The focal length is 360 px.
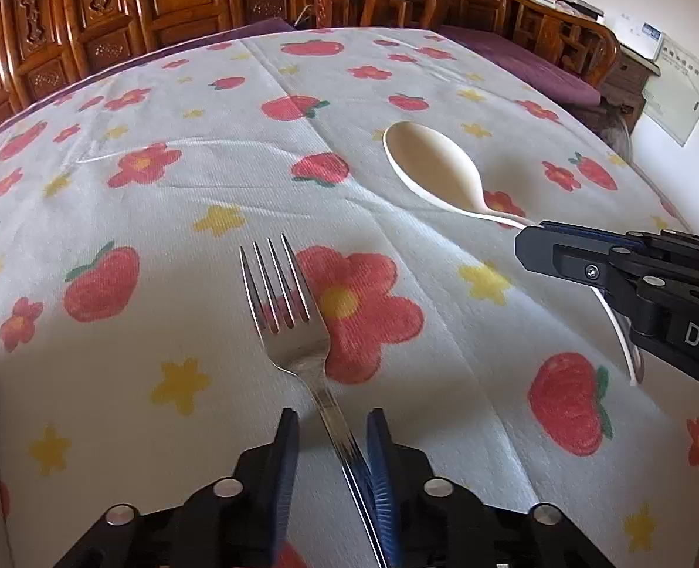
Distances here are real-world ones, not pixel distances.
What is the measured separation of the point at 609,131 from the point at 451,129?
1501 millimetres

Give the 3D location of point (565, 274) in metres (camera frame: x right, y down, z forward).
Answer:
(0.083, -0.006, 0.121)

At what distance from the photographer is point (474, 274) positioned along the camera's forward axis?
0.573 ft

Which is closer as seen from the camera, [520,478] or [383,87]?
[520,478]

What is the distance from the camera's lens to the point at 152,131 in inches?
9.84

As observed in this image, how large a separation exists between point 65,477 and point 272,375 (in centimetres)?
10.4

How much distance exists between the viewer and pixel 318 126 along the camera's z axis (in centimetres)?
25.1

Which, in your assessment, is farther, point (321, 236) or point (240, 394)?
point (321, 236)

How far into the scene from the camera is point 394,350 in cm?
14.6

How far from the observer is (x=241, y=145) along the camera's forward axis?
0.233 metres

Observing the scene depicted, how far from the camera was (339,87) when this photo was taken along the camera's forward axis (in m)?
0.301

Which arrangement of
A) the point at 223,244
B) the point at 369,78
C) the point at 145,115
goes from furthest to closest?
the point at 369,78, the point at 145,115, the point at 223,244

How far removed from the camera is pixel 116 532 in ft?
0.171

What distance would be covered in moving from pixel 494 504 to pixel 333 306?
106 mm

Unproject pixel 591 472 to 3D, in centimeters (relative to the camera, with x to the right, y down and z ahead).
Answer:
(10.9, 7.8, 11.6)

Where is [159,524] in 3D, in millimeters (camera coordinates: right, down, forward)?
(-44, 54, 61)

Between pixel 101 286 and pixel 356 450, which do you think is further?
pixel 101 286

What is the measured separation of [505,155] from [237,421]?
0.259 metres

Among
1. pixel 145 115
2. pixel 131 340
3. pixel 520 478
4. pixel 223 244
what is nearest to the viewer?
pixel 520 478

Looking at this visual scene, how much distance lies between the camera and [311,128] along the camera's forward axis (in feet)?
0.815

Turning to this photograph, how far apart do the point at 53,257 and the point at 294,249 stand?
0.508ft

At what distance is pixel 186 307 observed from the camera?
0.499 feet

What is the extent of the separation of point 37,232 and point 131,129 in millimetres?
125
